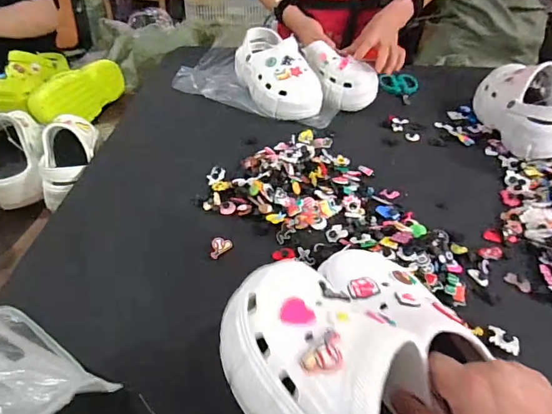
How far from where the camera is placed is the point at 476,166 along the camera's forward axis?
749 millimetres

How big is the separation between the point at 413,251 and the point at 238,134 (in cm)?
42.7

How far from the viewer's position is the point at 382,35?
810mm

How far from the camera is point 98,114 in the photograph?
0.985m

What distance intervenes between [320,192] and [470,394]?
1.356 ft

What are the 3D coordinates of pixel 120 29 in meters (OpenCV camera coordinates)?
(-0.493, -0.555, 1.251)

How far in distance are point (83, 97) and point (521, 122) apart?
904mm

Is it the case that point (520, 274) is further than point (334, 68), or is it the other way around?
point (334, 68)

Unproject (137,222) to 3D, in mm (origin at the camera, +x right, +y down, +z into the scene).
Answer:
(-221, 25, 632)

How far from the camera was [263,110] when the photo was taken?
2.710 feet

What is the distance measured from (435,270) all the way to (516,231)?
6.42 inches

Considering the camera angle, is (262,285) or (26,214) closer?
(262,285)

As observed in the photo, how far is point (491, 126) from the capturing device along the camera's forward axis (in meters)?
0.807

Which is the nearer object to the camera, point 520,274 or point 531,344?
point 531,344

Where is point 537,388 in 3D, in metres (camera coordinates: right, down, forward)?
(0.167, 0.116, 0.278)

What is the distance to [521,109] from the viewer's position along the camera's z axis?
722 mm

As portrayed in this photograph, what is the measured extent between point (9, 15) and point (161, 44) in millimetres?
409

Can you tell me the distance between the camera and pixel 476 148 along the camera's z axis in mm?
777

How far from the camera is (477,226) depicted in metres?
0.642

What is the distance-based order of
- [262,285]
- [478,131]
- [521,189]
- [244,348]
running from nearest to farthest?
[244,348] < [262,285] < [521,189] < [478,131]

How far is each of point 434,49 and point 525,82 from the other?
4.815 feet

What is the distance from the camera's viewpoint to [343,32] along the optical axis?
97.7 centimetres

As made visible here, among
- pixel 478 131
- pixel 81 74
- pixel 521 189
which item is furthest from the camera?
pixel 81 74
